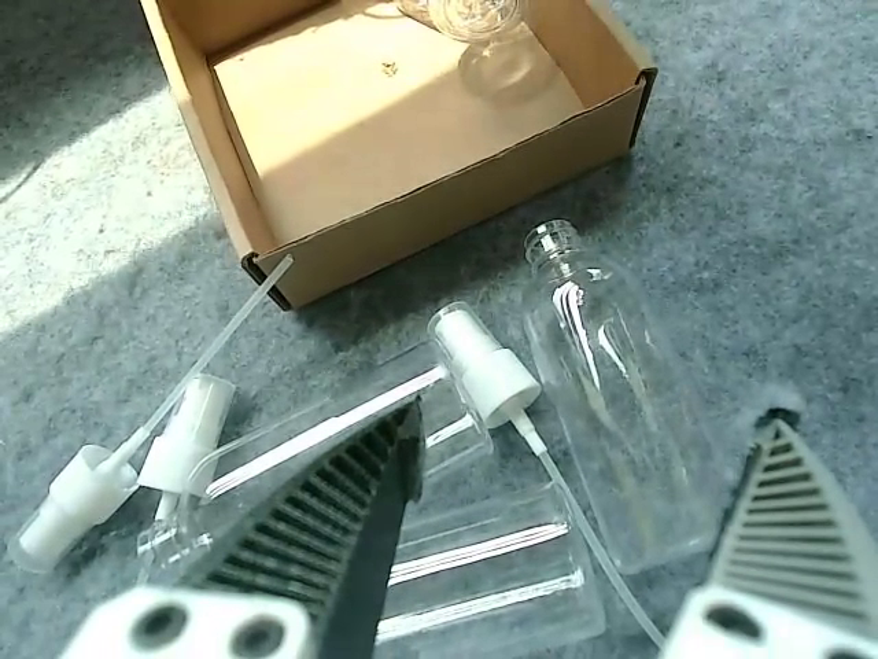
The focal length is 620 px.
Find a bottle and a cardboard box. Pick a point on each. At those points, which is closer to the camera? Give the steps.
Bottle: pixel (608, 374), depth ~ 21.3 cm
Cardboard box: pixel (358, 136), depth ~ 26.6 cm
Depths: 21.3 < 26.6
Closer to the camera: bottle
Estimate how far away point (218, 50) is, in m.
0.294
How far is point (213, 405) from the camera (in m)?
0.214
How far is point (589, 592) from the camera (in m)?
0.189
